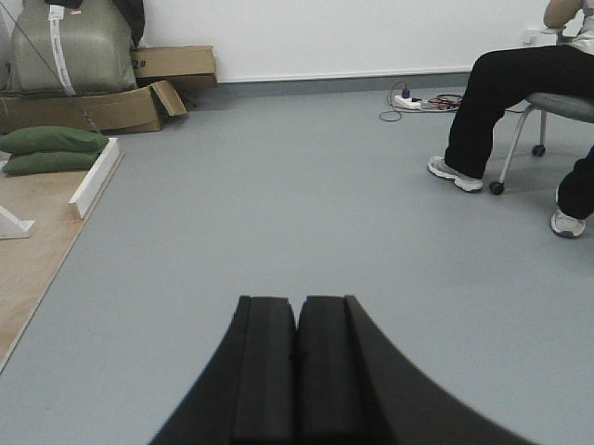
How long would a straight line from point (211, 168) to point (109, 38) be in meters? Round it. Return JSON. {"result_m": 1.0}
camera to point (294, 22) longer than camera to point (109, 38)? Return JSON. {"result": true}
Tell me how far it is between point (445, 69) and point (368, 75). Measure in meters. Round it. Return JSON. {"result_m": 0.5}
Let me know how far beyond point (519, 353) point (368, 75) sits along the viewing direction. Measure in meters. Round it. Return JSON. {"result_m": 1.9}
